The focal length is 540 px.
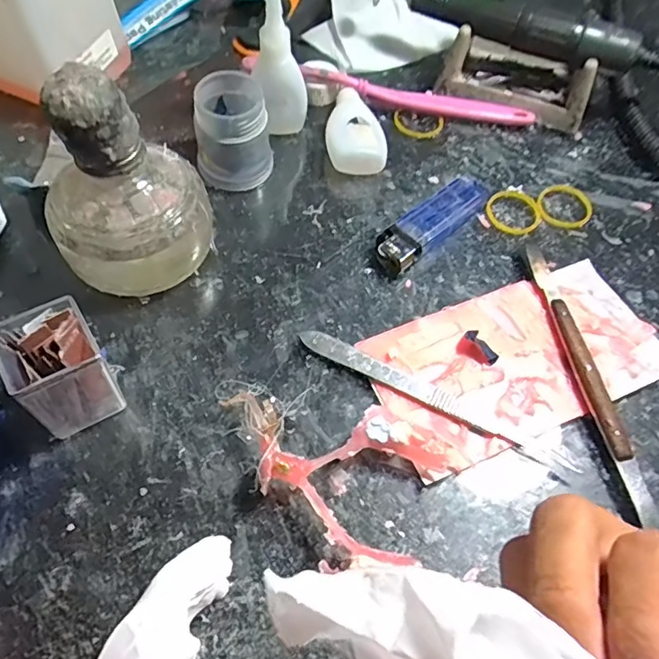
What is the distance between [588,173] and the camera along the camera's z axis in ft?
1.127

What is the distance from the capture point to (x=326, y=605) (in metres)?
0.118

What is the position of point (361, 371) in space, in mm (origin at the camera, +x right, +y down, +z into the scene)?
(16, 20, 260)

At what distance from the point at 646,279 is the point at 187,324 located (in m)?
0.250

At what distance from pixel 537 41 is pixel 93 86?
270 millimetres

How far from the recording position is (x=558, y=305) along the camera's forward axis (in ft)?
0.909

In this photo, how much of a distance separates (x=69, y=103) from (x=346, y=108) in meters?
0.175

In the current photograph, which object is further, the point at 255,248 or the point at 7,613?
the point at 255,248

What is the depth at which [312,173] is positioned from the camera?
0.333 meters

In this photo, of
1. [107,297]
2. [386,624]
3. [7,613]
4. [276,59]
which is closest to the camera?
[386,624]

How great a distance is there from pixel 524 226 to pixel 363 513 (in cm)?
19.0

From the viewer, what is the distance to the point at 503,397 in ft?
0.847

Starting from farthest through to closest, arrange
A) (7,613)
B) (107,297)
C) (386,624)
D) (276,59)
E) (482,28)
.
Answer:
(482,28) > (276,59) > (107,297) > (7,613) > (386,624)

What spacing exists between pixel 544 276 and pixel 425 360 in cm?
8.4

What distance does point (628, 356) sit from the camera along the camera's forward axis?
0.891ft

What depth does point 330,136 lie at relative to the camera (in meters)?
0.325

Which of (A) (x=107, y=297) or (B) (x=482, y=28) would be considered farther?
(B) (x=482, y=28)

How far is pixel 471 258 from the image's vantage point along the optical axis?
303 mm

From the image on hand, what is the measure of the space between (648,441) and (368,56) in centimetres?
30.8

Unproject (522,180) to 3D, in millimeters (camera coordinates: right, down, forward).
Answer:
(121, -94, 338)

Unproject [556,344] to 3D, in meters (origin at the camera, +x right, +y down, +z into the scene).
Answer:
(0.114, 0.008, 0.270)

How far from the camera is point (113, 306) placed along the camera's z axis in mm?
276

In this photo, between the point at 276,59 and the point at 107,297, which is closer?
the point at 107,297
